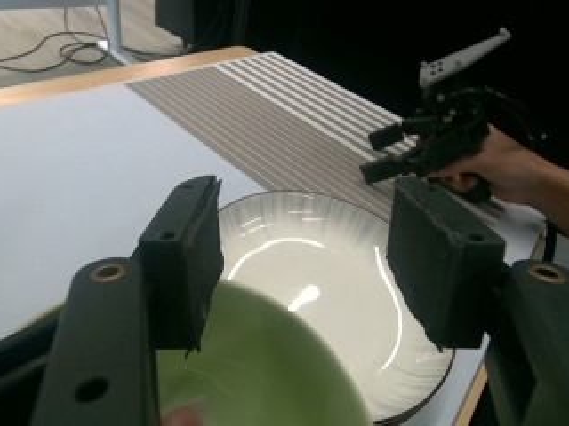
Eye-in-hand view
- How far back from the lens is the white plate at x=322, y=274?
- about 30.7 centimetres
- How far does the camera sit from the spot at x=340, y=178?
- about 43.3 centimetres
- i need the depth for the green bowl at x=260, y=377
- about 15.5 centimetres
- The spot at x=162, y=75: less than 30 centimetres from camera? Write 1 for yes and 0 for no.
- 0
